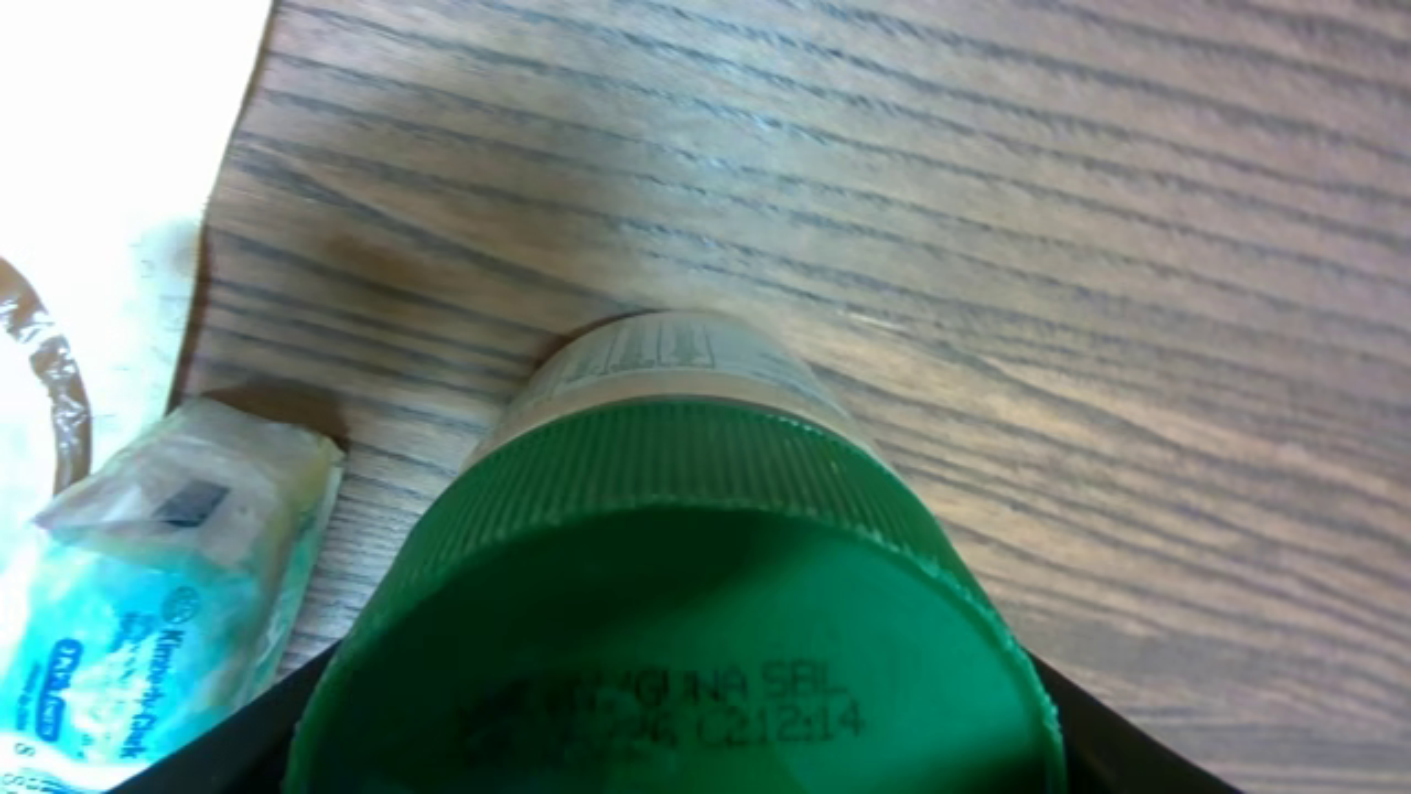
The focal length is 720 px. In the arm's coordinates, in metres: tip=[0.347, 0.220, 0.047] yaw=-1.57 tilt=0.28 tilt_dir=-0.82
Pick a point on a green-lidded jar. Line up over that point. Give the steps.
Green-lidded jar: pixel (790, 587)
Where the gripper would land: (645, 507)
Offset right in the image ≈ 0.000 m
Offset up in the image ≈ 0.028 m (as if seen from straight overhead; perspective puts the point's pixel below the landing spot)
Image right, in the arm's axes = (cos(yaw), sin(yaw)) = (cos(-1.57), sin(-1.57)) = (0.001, -1.000)
Image up, in the arm's axes = (-sin(yaw), cos(yaw)) = (1.000, 0.001)
Move = offset right * image right + offset up * image up = 0.000 * (0.001, -1.000) + 0.028 * (1.000, 0.001) = (0.028, 0.000) m
Target = tip + move = (0.347, 0.220) + (0.028, 0.000) = (0.375, 0.220) m
Distance to move = sqrt(0.028^2 + 0.000^2) = 0.028 m
Lined up to begin with (within 0.02 m)? 0.028 >= 0.02, so no
